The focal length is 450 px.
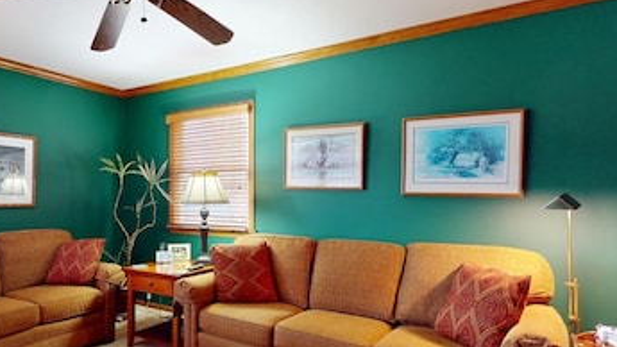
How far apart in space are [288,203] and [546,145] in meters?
1.92

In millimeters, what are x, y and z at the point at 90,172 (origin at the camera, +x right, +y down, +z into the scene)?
(-2433, -18, 4632)

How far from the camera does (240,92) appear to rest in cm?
442

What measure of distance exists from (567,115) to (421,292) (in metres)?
1.44

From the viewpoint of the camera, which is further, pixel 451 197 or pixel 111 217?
pixel 111 217

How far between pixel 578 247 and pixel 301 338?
5.99 feet

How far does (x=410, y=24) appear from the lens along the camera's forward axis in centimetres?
365

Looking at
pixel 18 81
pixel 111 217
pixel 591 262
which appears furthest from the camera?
pixel 111 217

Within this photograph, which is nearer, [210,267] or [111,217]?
[210,267]

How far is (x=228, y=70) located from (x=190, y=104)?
0.57 metres

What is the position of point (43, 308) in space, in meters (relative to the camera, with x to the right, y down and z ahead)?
(-2.00, 1.02, 3.02)

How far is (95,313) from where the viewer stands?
3.48 meters

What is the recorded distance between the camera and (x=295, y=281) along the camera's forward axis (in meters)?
3.51

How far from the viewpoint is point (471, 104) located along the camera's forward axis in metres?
3.56

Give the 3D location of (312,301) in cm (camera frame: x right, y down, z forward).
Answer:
(0, 96, 342)

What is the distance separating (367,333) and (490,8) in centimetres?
231

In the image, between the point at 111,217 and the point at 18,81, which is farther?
the point at 111,217

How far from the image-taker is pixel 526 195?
3391 mm

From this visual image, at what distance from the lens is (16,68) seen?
383 cm

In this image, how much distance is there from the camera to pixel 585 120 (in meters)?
3.28

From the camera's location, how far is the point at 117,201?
195 inches

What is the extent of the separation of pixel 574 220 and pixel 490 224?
1.47ft

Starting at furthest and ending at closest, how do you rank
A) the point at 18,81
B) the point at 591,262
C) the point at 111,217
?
1. the point at 111,217
2. the point at 18,81
3. the point at 591,262
